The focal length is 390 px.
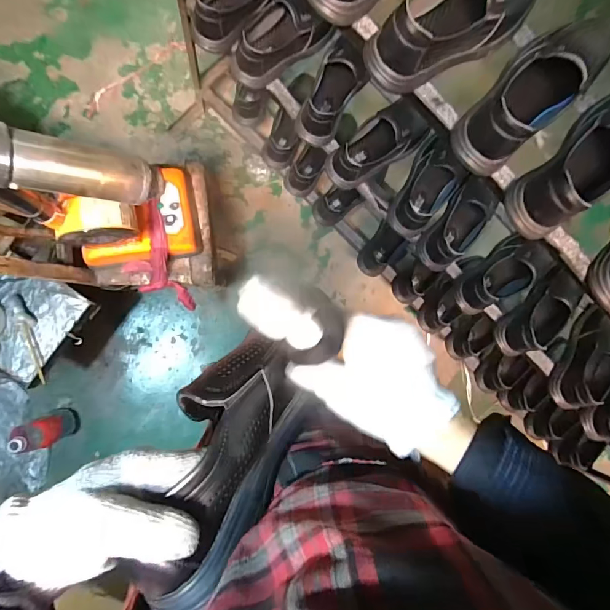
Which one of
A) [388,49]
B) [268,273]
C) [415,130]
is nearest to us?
[388,49]

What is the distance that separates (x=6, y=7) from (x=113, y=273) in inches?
40.29

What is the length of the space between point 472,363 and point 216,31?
3.663 feet

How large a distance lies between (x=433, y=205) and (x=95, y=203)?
2.189 feet

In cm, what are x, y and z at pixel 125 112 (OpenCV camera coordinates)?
(-55.6, -59.6, 122.1)

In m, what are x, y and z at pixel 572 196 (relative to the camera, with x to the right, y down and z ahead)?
(0.321, -0.130, 0.474)

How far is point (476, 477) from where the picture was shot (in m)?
0.261

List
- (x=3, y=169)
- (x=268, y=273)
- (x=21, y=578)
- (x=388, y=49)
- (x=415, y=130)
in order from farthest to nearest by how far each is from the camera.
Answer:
(x=268, y=273)
(x=415, y=130)
(x=388, y=49)
(x=3, y=169)
(x=21, y=578)

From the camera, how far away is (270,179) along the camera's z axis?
1273mm

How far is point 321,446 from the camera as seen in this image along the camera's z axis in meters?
0.334

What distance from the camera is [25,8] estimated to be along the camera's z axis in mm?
1220

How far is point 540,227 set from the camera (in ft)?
1.777

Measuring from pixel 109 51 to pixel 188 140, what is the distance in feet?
1.180

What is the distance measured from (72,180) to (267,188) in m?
0.863

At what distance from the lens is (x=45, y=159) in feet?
1.415

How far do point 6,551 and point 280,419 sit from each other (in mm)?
184

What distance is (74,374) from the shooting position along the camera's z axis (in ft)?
3.769

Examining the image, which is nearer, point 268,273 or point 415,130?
point 415,130

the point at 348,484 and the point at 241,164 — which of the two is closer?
the point at 348,484

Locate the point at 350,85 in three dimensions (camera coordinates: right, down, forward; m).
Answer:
(0.093, -0.453, 0.816)

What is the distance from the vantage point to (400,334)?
28.9 cm

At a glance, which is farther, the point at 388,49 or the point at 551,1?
the point at 551,1

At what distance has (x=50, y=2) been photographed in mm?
1234
